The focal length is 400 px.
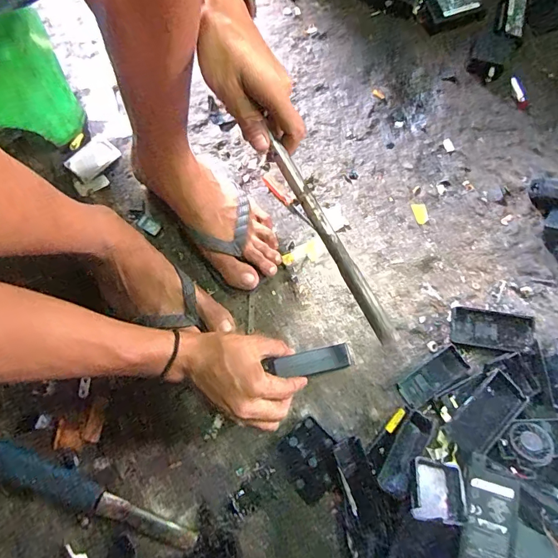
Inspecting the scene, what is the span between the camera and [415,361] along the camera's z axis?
51.3 cm

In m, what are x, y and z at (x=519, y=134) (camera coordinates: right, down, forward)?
(0.362, -0.219, 0.582)

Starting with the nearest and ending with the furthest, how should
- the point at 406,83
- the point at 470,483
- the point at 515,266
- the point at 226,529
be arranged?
1. the point at 470,483
2. the point at 226,529
3. the point at 515,266
4. the point at 406,83

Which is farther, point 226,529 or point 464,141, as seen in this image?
point 464,141

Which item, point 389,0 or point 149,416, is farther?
point 389,0

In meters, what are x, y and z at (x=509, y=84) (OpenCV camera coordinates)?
(0.354, -0.299, 0.587)

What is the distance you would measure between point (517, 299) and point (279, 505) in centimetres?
39.6

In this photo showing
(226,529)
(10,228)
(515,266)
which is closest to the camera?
(10,228)

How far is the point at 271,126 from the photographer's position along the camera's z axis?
1.240 ft

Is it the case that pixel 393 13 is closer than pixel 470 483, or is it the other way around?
pixel 470 483

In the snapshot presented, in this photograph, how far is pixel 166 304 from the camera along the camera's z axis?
1.574ft

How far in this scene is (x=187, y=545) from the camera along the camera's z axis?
473 millimetres

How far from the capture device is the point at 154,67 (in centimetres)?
33.5

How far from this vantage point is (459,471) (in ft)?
1.418

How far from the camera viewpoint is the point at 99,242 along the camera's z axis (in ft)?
1.382

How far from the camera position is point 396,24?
0.605 metres

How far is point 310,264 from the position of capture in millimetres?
536

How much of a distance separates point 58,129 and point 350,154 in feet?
1.327

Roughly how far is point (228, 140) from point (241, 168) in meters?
0.049

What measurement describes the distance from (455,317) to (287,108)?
0.342 metres

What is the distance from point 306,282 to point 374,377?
14.6 centimetres

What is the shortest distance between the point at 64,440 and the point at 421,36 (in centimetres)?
74.3

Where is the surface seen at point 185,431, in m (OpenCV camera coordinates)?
(-0.110, 0.180, 0.498)
